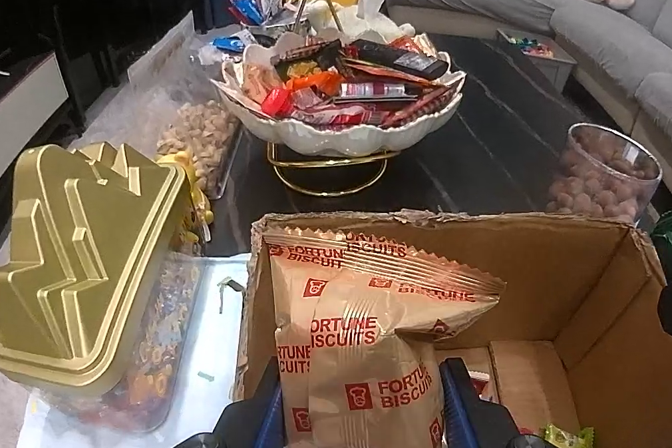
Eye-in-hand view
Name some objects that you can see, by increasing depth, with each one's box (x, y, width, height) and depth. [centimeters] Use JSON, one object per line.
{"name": "clear plastic candy container", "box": [44, 252, 156, 180], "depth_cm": 25.4}
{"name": "clear cup of nuts", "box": [546, 123, 115, 101], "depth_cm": 28.4}
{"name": "clear cup of nuts", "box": [156, 99, 83, 101], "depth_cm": 50.3}

